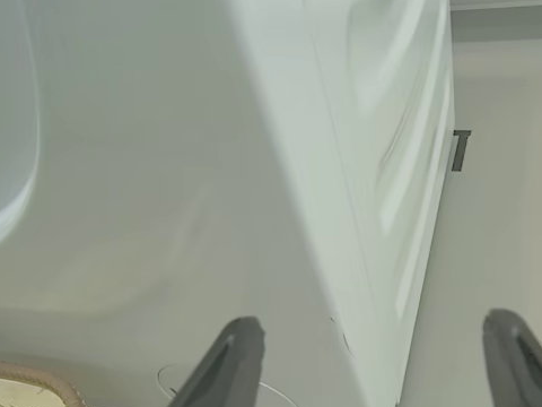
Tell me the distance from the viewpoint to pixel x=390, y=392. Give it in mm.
Looks like 379 millimetres.
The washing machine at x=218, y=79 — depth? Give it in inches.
Approximately 7.6 inches.
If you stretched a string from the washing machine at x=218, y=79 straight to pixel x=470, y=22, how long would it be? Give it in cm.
Around 75.9 centimetres.
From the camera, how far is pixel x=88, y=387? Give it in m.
Pixel x=88, y=387 sits about 0.449 metres away.
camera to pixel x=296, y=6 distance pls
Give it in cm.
Maybe 21.1 centimetres.
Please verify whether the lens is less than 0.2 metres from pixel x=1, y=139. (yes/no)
no
